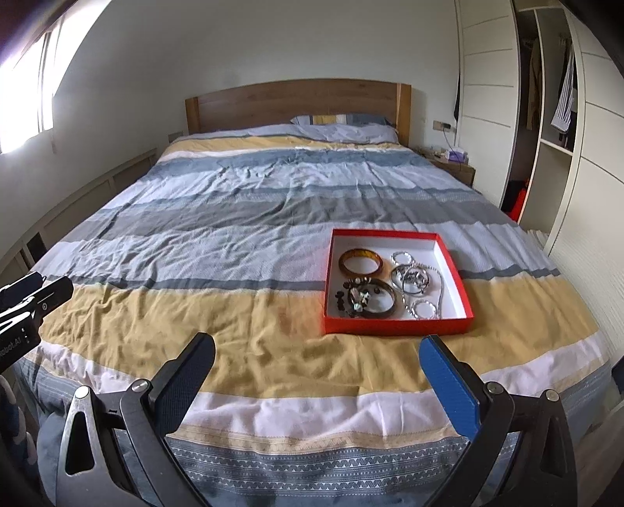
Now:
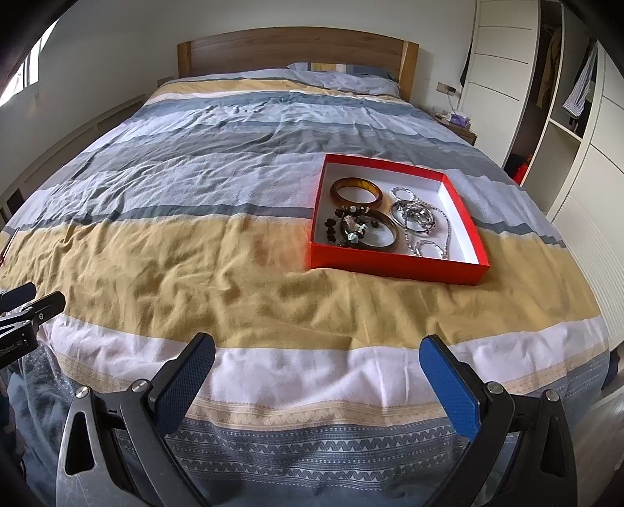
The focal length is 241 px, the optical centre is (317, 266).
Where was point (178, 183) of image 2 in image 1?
[206, 256]
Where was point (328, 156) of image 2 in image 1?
[334, 231]
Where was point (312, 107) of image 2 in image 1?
[318, 168]
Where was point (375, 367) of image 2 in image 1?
[377, 407]
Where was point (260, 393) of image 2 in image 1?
[292, 429]
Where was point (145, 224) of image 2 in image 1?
[182, 295]
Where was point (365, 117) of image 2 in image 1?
[367, 174]
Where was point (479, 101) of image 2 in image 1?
[474, 134]
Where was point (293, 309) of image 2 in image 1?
[313, 368]
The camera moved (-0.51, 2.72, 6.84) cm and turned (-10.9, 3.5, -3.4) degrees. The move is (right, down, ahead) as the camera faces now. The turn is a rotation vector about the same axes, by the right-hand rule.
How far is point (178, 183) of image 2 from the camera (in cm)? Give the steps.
Match in image 1: (206, 256)
Lens distortion: too large to triangulate
Estimated depth ≈ 34.3 cm
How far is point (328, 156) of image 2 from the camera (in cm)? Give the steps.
Match in image 1: (334, 231)
Lens distortion: too large to triangulate
Estimated depth ≈ 35.0 cm
